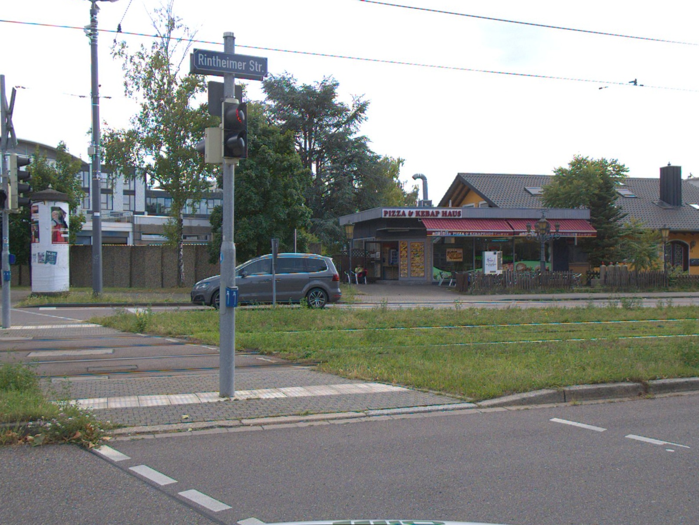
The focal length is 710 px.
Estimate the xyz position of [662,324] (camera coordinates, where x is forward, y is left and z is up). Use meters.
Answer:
(16.09, -7.15, -1.35)

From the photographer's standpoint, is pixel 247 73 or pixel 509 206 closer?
pixel 247 73

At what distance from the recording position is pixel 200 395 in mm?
7544

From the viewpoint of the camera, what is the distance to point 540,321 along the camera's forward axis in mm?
17055

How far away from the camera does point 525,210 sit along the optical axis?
125ft

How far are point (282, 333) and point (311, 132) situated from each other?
168ft

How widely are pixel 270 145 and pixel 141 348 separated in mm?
22237

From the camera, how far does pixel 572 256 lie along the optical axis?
4630 cm

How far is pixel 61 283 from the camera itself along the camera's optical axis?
2890 cm

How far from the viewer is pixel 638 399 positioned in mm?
7448

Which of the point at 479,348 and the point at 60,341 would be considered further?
the point at 60,341

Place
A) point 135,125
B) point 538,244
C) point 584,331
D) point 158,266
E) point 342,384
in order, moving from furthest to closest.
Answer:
point 538,244
point 158,266
point 135,125
point 584,331
point 342,384

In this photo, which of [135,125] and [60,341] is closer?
[60,341]

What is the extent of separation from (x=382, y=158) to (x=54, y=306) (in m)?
52.7

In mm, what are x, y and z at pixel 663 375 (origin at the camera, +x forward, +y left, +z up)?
(8114, -3610, -1240)

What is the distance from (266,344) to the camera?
481 inches

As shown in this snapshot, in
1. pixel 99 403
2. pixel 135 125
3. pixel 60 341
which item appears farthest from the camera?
pixel 135 125

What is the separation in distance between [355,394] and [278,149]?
27554mm

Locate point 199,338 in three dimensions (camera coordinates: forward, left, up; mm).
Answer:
(13560, 2881, -1396)

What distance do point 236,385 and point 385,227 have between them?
31.1 metres

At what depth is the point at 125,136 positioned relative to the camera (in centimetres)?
3406

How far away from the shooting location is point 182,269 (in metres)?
36.6

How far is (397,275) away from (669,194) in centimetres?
2121
